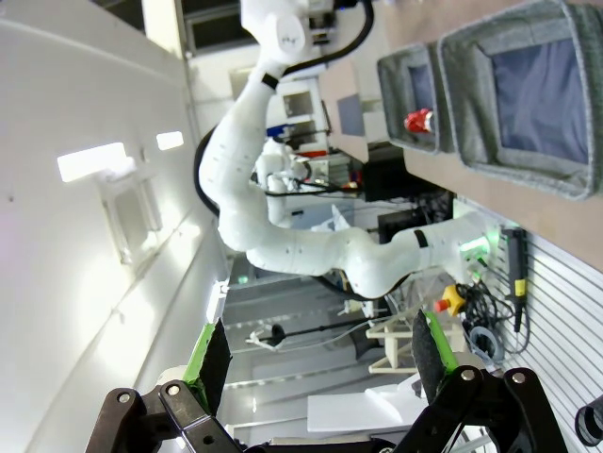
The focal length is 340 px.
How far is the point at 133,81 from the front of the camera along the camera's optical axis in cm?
324.8

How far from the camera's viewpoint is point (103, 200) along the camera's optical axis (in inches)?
94.16

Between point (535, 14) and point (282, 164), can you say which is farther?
point (282, 164)

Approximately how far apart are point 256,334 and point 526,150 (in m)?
1.999

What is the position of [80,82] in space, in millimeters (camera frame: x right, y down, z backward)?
(-1769, -1215, -2172)

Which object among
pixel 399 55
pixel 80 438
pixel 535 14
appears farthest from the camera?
pixel 80 438

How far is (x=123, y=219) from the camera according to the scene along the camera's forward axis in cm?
268.7

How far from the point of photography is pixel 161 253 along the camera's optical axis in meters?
3.310

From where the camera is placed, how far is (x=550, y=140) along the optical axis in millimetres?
375

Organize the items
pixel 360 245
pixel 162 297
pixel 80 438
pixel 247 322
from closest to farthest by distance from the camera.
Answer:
pixel 360 245, pixel 80 438, pixel 162 297, pixel 247 322

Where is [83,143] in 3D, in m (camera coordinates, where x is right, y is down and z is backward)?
(-1.651, -0.685, -2.189)

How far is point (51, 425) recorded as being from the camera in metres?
1.246

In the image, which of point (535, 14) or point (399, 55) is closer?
point (535, 14)

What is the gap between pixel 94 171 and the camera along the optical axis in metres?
2.317

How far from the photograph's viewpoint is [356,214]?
3393 mm

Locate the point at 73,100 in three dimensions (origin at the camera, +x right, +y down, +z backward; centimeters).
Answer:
(-172.8, -101.2, -206.7)

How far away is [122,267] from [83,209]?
617 millimetres

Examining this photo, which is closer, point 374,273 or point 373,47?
point 374,273

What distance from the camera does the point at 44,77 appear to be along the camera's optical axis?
169.4 cm

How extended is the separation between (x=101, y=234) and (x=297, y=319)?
9.522ft

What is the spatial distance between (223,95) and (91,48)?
11.273 feet

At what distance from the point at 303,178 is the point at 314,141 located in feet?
14.449

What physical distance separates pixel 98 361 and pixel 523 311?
2.295m
